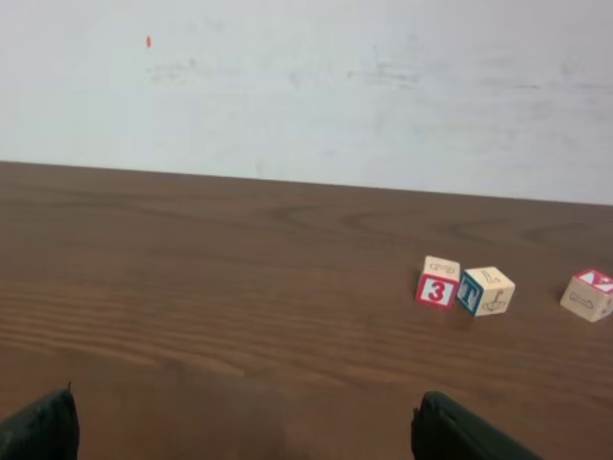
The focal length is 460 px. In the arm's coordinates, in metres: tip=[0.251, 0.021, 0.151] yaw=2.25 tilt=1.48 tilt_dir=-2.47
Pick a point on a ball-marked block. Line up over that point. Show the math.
Ball-marked block: pixel (595, 292)
Spot straight below the gripper: below the image
Error right in the image ≈ 0.298 m
Error up in the image ≈ 0.242 m
Image right, in the arm's axes = (cos(yaw), sin(yaw)) = (cos(2.25), sin(2.25)) = (-0.628, 0.778)
Image up, in the arm's axes = (-sin(yaw), cos(yaw)) = (-0.778, -0.628)
Move = error right × image right + error up × image up = 0.298 × (-0.628, 0.778) + 0.242 × (-0.778, -0.628) = (-0.375, 0.080) m
Goal = tip + move = (0.251, 0.021) + (-0.375, 0.080) = (-0.124, 0.101) m
Length of the move = √((-0.375)² + 0.080²) = 0.383 m
Lined up to begin with (within 0.02 m)? 0.383 ≥ 0.02, so no
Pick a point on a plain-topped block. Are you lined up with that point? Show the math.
Plain-topped block: pixel (486, 292)
Spot straight below the gripper: below the image
Error right in the image ≈ 0.203 m
Error up in the image ≈ 0.239 m
Image right, in the arm's axes = (cos(yaw), sin(yaw)) = (cos(2.25), sin(2.25)) = (-0.628, 0.778)
Image up, in the arm's axes = (-sin(yaw), cos(yaw)) = (-0.778, -0.628)
Move = error right × image right + error up × image up = 0.203 × (-0.628, 0.778) + 0.239 × (-0.778, -0.628) = (-0.313, 0.008) m
Goal = tip + move = (0.251, 0.021) + (-0.313, 0.008) = (-0.062, 0.029) m
Length of the move = √((-0.313)² + 0.008²) = 0.313 m
Lined up (within 0.02 m)? 0.313 ≥ 0.02, so no
